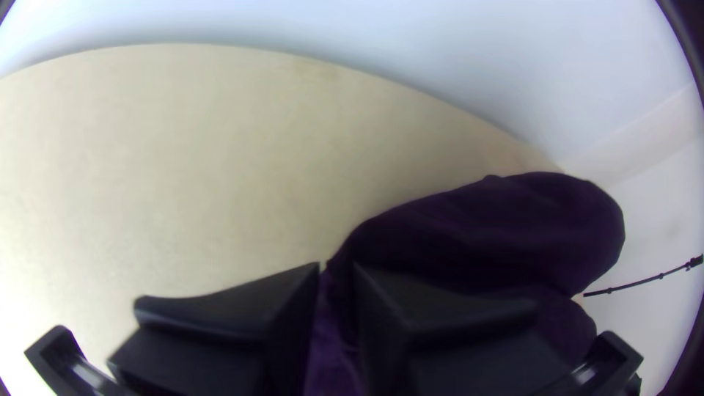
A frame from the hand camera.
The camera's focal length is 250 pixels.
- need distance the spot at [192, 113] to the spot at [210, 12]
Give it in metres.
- Approx. 0.194 m
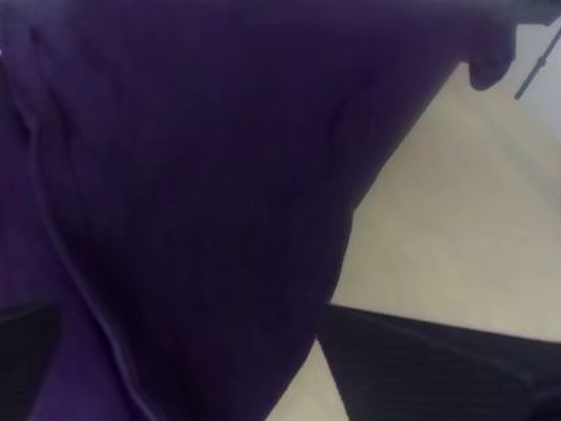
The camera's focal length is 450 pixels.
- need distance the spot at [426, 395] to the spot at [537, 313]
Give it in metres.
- Approx. 0.341 m
